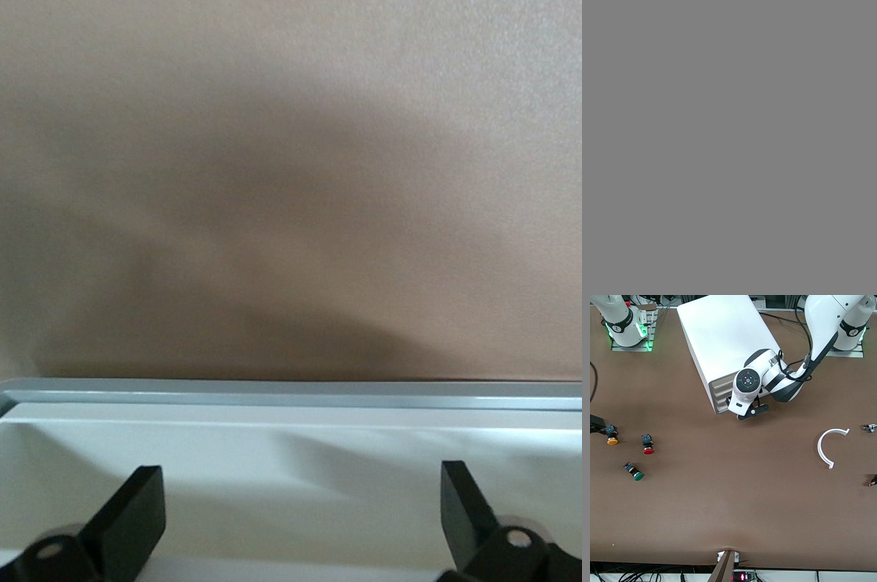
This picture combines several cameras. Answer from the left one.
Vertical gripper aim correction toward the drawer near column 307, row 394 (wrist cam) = up
